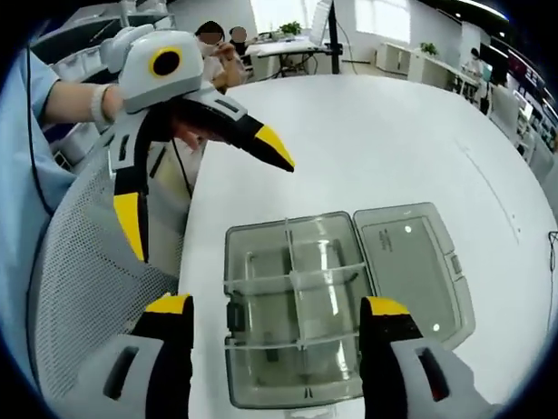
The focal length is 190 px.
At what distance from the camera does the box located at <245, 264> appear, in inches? 7.9in.
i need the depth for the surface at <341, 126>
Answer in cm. 33.4cm.
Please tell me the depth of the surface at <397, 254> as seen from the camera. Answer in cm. 15.4cm.
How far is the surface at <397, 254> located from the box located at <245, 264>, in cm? 15.8cm.
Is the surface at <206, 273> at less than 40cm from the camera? Yes.
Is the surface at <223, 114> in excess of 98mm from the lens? Yes.
